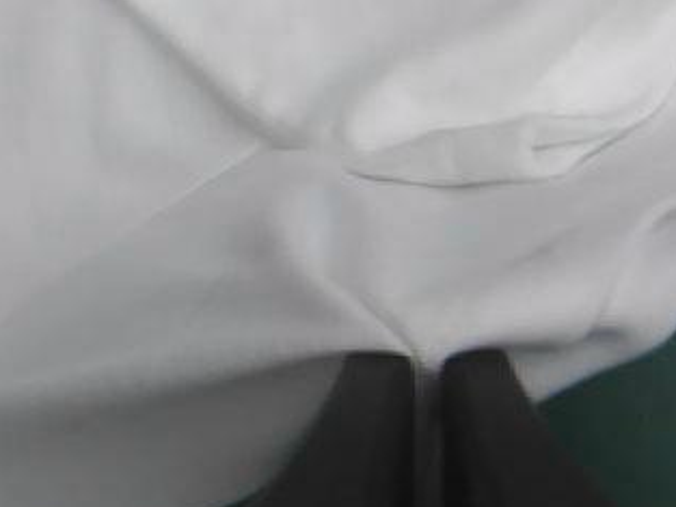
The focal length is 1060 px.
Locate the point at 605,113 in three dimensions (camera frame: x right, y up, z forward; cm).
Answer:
(6.4, 3.3, 24.9)

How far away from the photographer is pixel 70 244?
0.866ft

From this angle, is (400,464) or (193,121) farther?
(193,121)

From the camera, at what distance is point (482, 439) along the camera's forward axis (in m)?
0.096

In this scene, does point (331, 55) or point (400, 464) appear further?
point (331, 55)

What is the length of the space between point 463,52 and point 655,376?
0.087 metres

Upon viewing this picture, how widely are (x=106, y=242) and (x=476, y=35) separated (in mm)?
102

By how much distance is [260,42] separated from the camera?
257 mm

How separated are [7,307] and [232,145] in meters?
0.065

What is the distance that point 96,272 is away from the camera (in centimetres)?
25.9

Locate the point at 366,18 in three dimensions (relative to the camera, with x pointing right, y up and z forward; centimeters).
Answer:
(0.7, 5.7, 25.6)

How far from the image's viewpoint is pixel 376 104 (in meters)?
0.253

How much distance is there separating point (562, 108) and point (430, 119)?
0.104 feet

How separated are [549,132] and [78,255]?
0.382ft

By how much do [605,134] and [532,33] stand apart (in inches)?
1.18

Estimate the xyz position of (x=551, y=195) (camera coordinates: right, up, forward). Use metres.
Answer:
(0.048, 0.013, 0.238)

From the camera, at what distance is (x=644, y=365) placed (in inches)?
9.53

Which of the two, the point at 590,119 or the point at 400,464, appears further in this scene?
the point at 590,119

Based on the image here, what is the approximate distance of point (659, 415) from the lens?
0.240 metres

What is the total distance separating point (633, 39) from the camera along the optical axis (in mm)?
249

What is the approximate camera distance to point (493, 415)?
100 millimetres
